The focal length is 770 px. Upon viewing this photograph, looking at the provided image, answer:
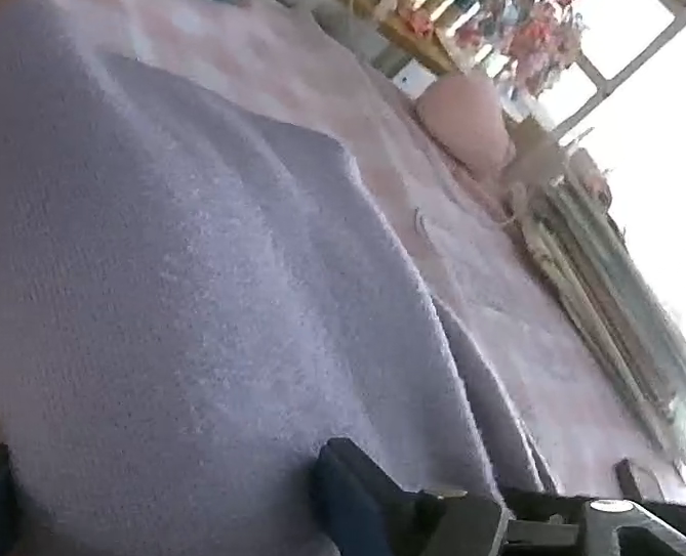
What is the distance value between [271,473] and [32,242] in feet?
0.208

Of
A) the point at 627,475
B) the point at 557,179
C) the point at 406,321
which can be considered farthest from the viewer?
the point at 557,179

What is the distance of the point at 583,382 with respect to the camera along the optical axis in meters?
0.593

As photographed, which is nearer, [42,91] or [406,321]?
[42,91]

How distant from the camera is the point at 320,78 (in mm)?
540

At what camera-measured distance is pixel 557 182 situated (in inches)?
28.71

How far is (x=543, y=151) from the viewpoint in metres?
0.849

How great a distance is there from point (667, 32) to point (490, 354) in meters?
0.635

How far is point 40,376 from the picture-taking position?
0.408 ft

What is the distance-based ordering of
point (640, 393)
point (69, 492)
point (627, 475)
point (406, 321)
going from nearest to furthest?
point (69, 492), point (406, 321), point (627, 475), point (640, 393)

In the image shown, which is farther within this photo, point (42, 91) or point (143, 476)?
point (42, 91)

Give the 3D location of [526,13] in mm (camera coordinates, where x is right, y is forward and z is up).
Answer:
(220, 825, 296)

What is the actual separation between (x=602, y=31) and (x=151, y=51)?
76.7 centimetres

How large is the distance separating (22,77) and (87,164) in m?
0.030

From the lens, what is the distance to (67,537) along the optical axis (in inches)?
4.37

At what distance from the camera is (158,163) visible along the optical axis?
16.1cm

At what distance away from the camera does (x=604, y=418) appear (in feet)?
1.918

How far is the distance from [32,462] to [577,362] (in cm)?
55.7

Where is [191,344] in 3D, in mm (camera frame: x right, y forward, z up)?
(-27, 133, -12)

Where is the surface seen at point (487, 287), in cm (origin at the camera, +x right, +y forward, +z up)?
(10.3, 53.7, -0.7)

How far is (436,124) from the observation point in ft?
2.291

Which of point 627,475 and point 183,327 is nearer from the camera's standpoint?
point 183,327
